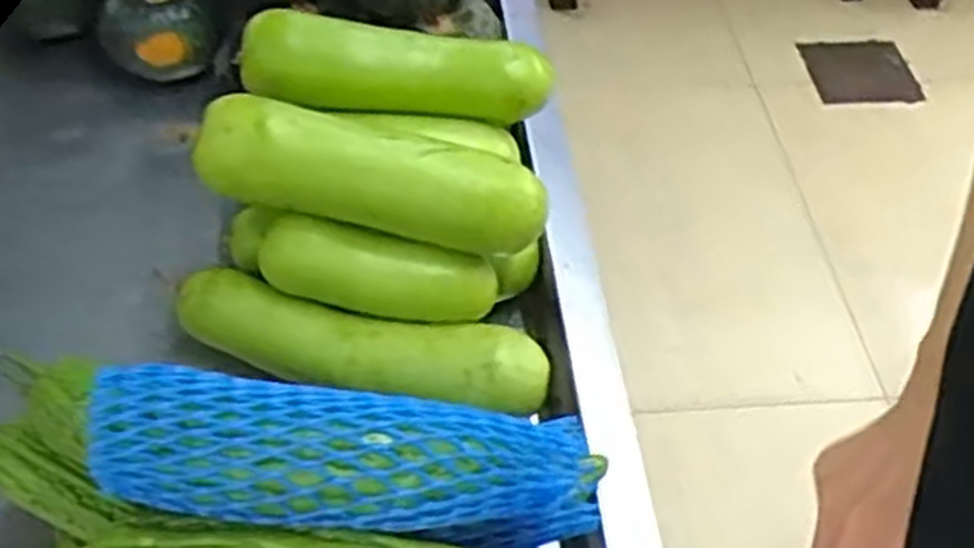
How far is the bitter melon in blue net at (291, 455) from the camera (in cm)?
49.2
